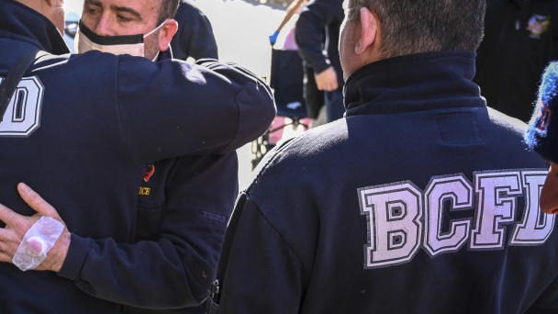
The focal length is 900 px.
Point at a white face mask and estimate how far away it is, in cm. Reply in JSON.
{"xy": [112, 41], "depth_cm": 197.6}
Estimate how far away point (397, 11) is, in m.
1.540
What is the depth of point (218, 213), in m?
1.782
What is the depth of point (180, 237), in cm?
175.0
